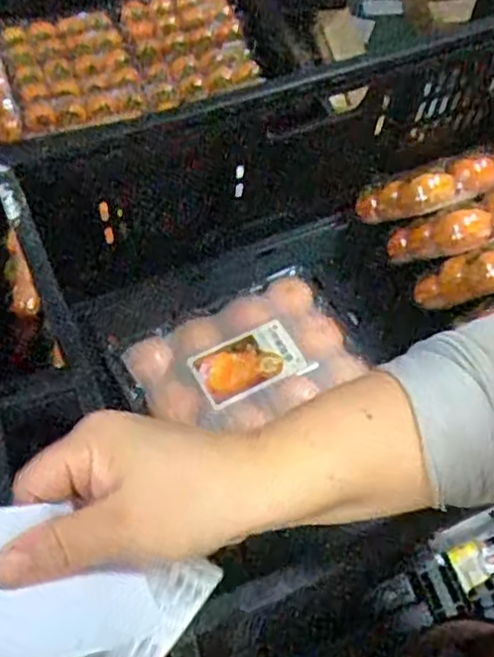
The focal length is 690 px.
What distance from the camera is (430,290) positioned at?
699 millimetres

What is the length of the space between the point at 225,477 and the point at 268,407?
0.346 meters

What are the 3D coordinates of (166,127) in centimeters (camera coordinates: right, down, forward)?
(-9.9, -24.6, 84.5)

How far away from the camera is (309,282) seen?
749mm

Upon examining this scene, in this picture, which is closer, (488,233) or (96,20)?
(488,233)

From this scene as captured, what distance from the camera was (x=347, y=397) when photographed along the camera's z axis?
330 mm

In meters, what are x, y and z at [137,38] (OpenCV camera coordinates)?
(-0.207, -0.549, 1.304)

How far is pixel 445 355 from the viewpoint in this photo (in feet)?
1.096

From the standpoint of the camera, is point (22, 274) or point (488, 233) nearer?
point (488, 233)

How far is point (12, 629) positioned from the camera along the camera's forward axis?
280 millimetres

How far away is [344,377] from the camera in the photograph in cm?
66.9

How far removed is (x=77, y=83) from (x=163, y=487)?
1.135m

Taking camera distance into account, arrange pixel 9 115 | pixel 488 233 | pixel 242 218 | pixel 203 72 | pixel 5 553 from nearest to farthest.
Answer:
pixel 5 553 → pixel 488 233 → pixel 242 218 → pixel 9 115 → pixel 203 72

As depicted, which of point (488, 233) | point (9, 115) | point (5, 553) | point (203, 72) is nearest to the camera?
point (5, 553)

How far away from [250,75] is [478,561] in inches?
38.51

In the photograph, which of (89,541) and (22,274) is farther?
(22,274)

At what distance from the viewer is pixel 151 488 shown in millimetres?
293

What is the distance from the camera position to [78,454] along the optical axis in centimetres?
29.7

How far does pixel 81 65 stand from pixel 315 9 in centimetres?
120.1

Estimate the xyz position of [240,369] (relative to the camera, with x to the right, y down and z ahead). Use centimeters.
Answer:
(-0.6, 3.8, 65.8)

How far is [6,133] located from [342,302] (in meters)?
0.718

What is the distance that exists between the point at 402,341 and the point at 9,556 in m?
0.540

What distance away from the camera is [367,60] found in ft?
2.134
